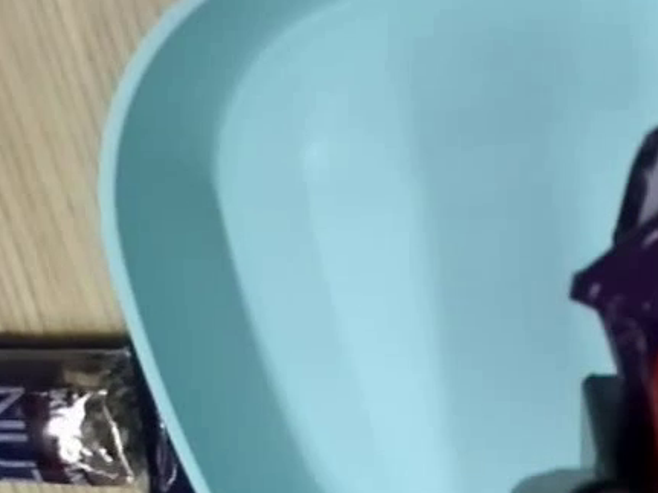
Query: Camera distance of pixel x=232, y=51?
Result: About 10.4 in from the camera.
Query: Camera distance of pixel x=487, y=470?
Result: About 11.3 in from the camera.
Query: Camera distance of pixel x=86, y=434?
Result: About 11.8 in from the camera.
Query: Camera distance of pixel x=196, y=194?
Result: About 10.9 in from the camera.
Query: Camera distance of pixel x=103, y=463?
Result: About 11.8 in from the camera.
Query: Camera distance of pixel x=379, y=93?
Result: About 10.3 in from the camera.
